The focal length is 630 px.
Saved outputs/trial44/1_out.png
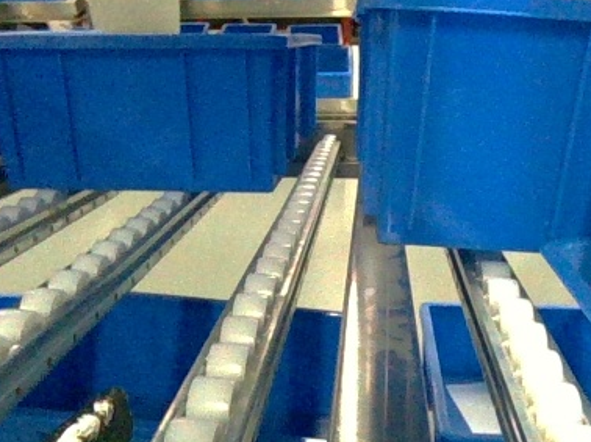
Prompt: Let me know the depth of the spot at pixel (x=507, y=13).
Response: Looks like 38.4 cm.

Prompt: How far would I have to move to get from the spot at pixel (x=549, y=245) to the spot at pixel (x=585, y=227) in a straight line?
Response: Straight line: 3.1 cm.

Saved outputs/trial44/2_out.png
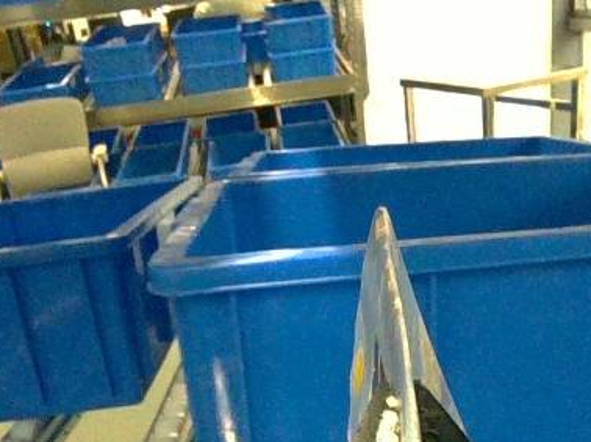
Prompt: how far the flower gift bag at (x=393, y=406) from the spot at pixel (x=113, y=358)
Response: They're about 56.0 cm apart.

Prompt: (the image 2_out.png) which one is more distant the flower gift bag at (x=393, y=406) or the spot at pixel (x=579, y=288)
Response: The spot at pixel (x=579, y=288) lies farther out.

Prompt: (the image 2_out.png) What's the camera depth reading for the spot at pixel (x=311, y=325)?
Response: I'd say 31.8 cm.

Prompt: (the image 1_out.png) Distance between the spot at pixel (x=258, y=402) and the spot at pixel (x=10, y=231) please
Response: Estimated: 41.5 cm.

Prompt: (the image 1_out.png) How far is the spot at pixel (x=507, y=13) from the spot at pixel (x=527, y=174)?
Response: Approximately 10.6 cm.

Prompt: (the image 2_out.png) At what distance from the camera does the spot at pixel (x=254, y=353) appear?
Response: Somewhere near 32.1 cm.

